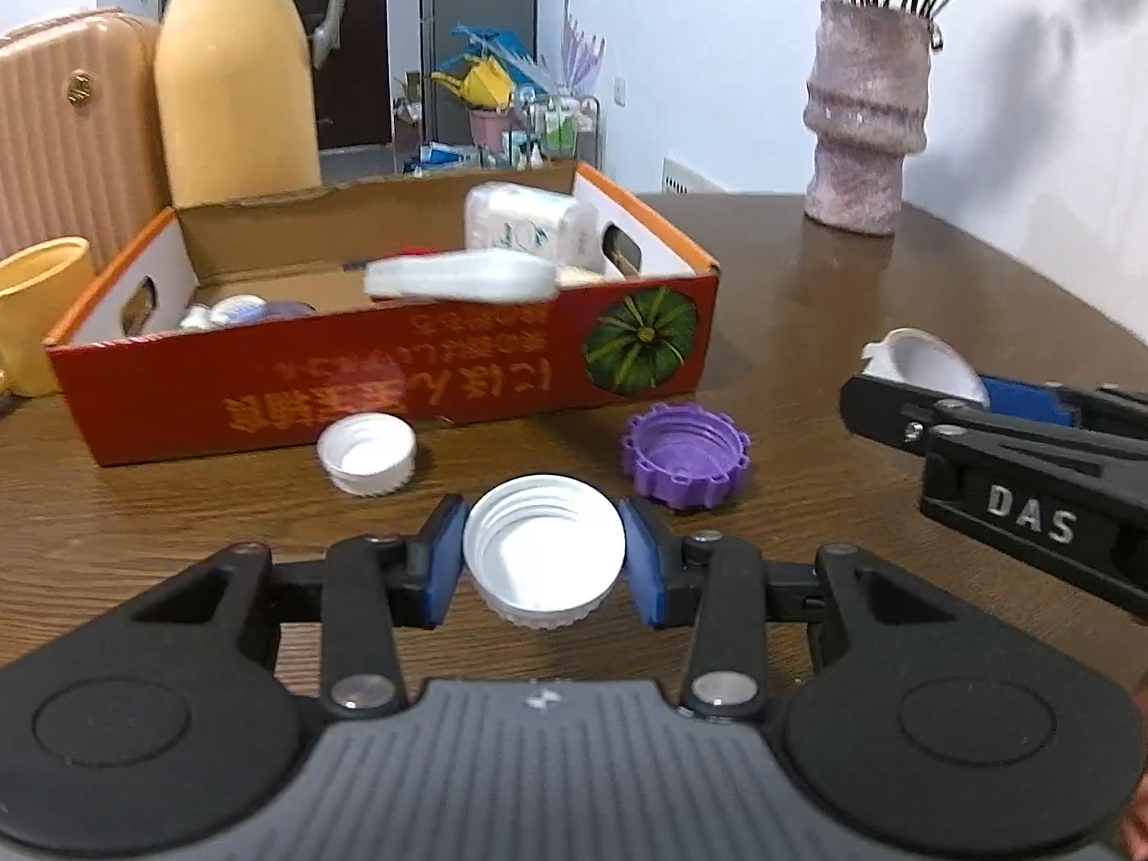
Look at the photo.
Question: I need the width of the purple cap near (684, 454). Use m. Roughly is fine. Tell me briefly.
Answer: Close to 0.05 m.

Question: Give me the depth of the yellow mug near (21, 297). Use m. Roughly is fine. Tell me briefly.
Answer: Looks like 0.27 m.

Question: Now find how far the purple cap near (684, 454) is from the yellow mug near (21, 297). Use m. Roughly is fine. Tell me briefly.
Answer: Somewhere around 0.39 m.

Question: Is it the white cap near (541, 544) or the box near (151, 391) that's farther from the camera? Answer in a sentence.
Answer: I think the box.

